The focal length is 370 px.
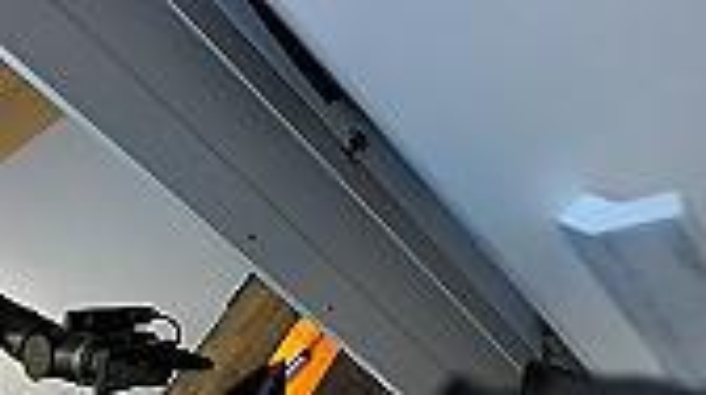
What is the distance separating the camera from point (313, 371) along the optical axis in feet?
6.252

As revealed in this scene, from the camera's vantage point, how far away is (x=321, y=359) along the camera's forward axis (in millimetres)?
1938

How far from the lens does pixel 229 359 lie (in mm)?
2680
